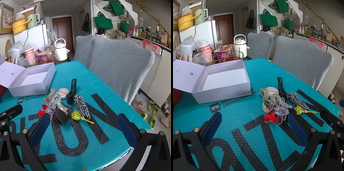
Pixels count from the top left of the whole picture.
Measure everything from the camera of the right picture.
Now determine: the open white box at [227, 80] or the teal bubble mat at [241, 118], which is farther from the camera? the open white box
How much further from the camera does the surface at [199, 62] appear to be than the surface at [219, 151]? 24.9 centimetres
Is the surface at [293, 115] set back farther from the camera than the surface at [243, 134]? no
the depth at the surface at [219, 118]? 9.4 centimetres
